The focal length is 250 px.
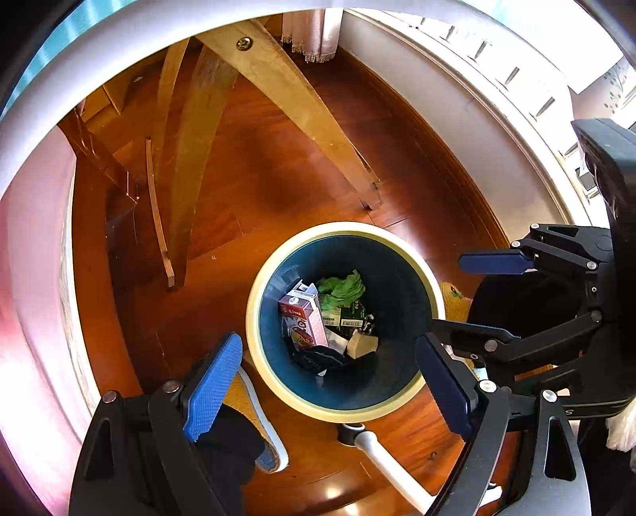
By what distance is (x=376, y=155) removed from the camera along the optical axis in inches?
25.15

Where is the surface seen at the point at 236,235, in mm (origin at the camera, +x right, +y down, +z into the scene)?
(-209, -83, 531)

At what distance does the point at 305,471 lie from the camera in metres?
0.410

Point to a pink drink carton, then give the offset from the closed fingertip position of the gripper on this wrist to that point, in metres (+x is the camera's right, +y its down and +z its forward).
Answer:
(303, 323), offset (-0.035, 0.044, 0.234)

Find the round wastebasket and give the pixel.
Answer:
(254, 317)

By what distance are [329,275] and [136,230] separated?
53.6 cm

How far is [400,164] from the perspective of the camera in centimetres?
64.2

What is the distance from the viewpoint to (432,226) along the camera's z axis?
0.601 meters

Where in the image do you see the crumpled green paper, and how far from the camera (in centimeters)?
(344,285), 41.6 centimeters

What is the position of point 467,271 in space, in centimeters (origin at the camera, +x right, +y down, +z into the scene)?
(10.3, 0.0, 16.0)

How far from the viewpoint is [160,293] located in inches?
18.76

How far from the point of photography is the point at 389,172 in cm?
62.8

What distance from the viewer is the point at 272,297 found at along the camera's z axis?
0.318 meters

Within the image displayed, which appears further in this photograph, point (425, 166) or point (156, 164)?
point (425, 166)

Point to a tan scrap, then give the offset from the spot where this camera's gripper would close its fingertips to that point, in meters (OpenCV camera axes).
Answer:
(361, 345), offset (0.063, 0.098, 0.295)

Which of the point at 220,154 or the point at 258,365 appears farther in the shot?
the point at 220,154

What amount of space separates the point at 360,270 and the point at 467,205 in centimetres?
45.2

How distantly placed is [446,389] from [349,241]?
0.849ft

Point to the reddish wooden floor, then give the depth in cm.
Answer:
(254, 174), 57.7 cm

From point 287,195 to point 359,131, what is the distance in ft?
1.071

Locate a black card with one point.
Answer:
(318, 359)

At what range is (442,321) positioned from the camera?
0.122 m

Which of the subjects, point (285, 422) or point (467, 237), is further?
point (467, 237)
